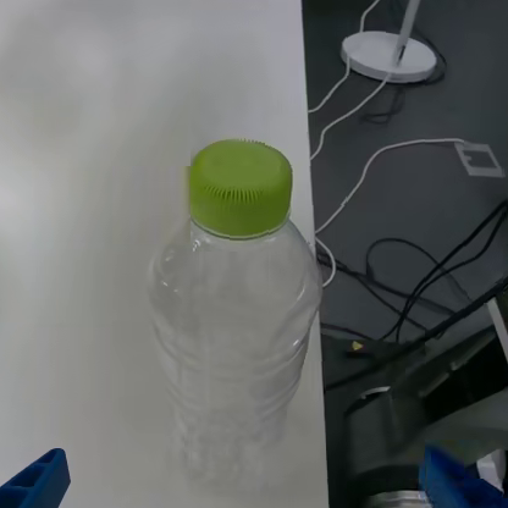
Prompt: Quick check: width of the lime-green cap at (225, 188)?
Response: About 2.9 centimetres, judging by the image.

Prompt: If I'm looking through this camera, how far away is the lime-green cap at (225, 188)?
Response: Approximately 13.3 centimetres.

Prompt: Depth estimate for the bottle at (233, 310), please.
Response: That's 15.8 centimetres.

